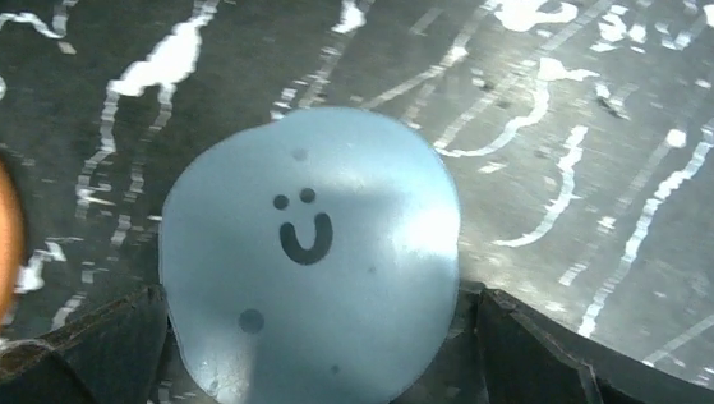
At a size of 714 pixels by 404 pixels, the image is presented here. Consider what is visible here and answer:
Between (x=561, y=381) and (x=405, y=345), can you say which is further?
(x=405, y=345)

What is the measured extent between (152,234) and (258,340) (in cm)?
4.2

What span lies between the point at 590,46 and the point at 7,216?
0.544 ft

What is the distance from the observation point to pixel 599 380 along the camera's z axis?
0.08 m

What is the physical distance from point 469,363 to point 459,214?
0.04 metres

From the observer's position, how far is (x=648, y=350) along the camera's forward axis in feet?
0.50

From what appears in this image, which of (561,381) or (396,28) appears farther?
(396,28)

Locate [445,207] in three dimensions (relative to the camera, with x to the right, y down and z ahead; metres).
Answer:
(0.024, 0.002, 0.153)

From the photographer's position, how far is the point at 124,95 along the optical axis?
0.15 metres

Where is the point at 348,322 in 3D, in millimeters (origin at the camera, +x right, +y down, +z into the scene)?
(-2, 33, 149)

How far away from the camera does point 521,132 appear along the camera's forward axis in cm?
15.6

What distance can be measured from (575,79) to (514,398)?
0.09m

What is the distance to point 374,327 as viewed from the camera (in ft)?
0.49

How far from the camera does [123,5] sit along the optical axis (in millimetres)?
155

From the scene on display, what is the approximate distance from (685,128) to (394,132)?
0.08 m

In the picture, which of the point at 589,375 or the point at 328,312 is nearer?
the point at 589,375

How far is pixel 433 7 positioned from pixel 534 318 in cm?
9.0

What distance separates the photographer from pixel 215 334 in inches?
5.90

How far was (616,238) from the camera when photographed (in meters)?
0.15

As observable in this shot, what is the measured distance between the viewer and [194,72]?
155mm

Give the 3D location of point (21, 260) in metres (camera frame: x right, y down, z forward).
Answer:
(-0.093, 0.016, 0.150)
